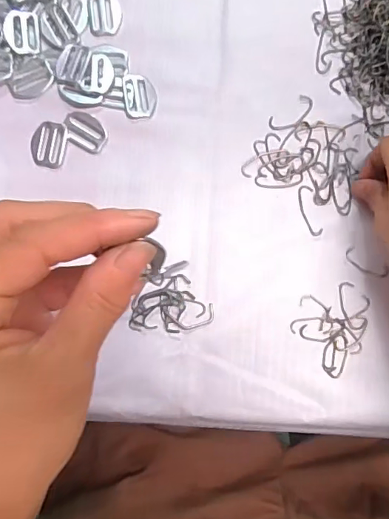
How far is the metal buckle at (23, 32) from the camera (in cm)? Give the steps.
Opposite edges: (20, 10), (20, 55)
Actual span ~ 3.3 cm
Span in pixels = 55 - 10 = 45 px
Focal length ~ 460 px
Depth = focal length * actual span / span in pixels = 460 * 3.3 / 45 = 33.7 cm
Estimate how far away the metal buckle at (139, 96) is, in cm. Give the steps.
Opposite edges: (138, 75), (138, 119)
Actual span ~ 3.4 cm
Span in pixels = 119 - 75 = 44 px
Depth = focal length * actual span / span in pixels = 460 * 3.4 / 44 = 35.5 cm
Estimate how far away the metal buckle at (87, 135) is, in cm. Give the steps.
Opposite edges: (64, 120), (105, 143)
Actual span ~ 3.5 cm
Span in pixels = sqrt((105 - 64)**2 + (143 - 120)**2) = 47 px
Depth = focal length * actual span / span in pixels = 460 * 3.5 / 47 = 34.3 cm
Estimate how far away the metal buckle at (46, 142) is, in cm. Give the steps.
Opposite edges: (48, 121), (48, 168)
Actual span ~ 3.4 cm
Span in pixels = 168 - 121 = 47 px
Depth = focal length * actual span / span in pixels = 460 * 3.4 / 47 = 33.3 cm
